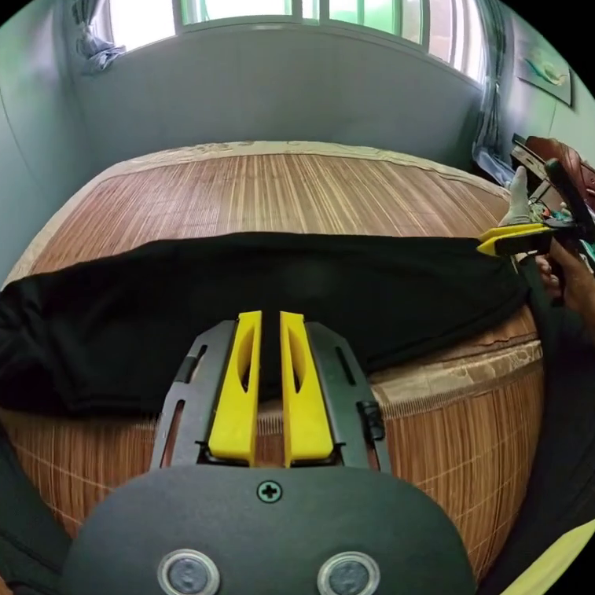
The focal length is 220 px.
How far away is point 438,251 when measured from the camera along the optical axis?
421mm

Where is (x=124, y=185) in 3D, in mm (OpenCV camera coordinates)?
(-578, -408, 565)

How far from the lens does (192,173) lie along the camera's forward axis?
0.601 m

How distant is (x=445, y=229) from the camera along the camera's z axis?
0.512 metres

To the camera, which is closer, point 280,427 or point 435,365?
point 280,427

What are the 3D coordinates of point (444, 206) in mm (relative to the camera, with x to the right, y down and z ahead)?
(475, -296, 603)

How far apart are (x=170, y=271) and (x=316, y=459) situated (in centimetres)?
32.5

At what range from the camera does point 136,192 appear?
530 mm

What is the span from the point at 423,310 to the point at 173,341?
35.3 cm

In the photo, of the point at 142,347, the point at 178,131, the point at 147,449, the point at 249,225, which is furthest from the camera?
the point at 178,131

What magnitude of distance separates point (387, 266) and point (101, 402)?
18.24 inches

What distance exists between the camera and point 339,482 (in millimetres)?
44

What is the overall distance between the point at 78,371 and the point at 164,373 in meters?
0.139

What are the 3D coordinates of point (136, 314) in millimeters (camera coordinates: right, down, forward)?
(-224, 19, 256)

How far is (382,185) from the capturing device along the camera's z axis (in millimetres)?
611

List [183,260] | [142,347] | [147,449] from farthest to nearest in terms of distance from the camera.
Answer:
[183,260] → [142,347] → [147,449]

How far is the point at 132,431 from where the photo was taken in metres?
0.177

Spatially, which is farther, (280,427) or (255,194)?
(255,194)

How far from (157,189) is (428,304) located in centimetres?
74.0

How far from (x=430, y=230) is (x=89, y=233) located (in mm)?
870

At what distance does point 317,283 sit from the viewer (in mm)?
312

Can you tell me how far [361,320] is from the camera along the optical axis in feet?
0.933

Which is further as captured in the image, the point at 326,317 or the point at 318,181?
the point at 318,181
